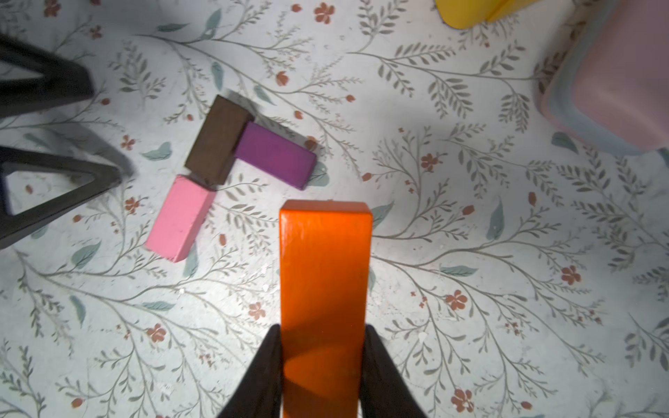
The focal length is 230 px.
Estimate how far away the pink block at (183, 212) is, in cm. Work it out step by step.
True span ~ 6.0 cm
Opposite edges: (162, 256), (197, 184)
Span in the image = sqrt((197 - 162)**2 + (256 - 184)**2) = 80 px
Depth = focal length * true span / span in the image = 230 * 6.0 / 80 = 17.2 cm
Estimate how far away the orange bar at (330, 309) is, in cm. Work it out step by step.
True span ~ 2.8 cm
Opposite edges: (281, 309), (364, 309)
Span in the image = 364 - 281 = 83 px
Depth = focal length * true span / span in the image = 230 * 2.8 / 83 = 7.8 cm
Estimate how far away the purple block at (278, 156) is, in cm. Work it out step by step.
True span ~ 6.0 cm
Opposite edges: (240, 137), (310, 173)
Span in the image = sqrt((310 - 240)**2 + (173 - 137)**2) = 79 px
Depth = focal length * true span / span in the image = 230 * 6.0 / 79 = 17.5 cm
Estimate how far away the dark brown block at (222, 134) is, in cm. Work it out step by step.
True span ~ 6.0 cm
Opposite edges: (201, 179), (236, 105)
Span in the image = sqrt((236 - 201)**2 + (179 - 105)**2) = 82 px
Depth = focal length * true span / span in the image = 230 * 6.0 / 82 = 16.8 cm
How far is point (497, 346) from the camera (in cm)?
18.9
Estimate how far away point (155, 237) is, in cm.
18.4
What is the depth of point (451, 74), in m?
0.190
